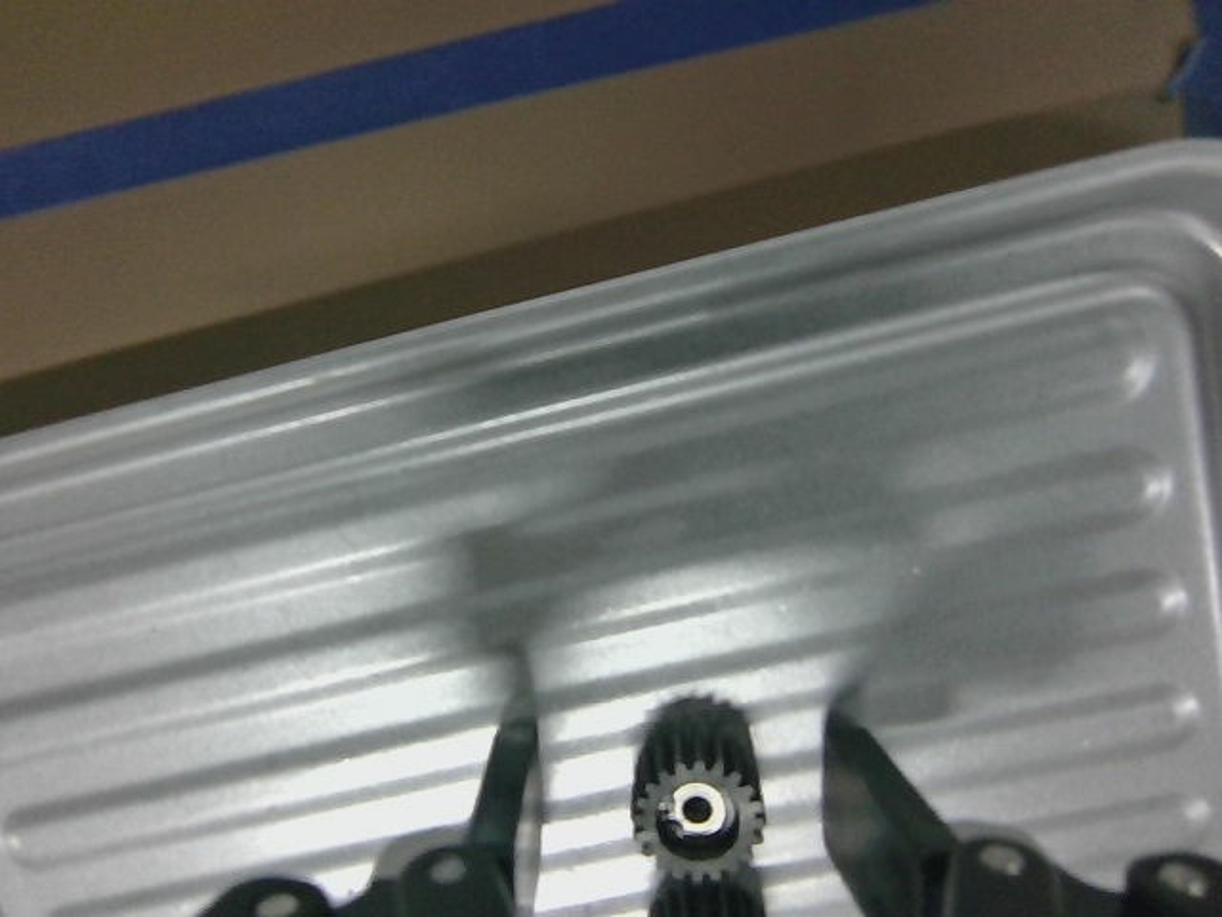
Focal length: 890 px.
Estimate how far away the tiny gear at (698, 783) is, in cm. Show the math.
True size ~ 2.8 cm
Edge pixels: (698, 698), (698, 877)
Apparent size = 877 - 698 = 179 px
Depth = focal length * true size / apparent size = 890 * 2.8 / 179 = 13.9 cm
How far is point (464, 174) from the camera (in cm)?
13.9
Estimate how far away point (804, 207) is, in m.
0.14
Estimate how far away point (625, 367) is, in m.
0.14
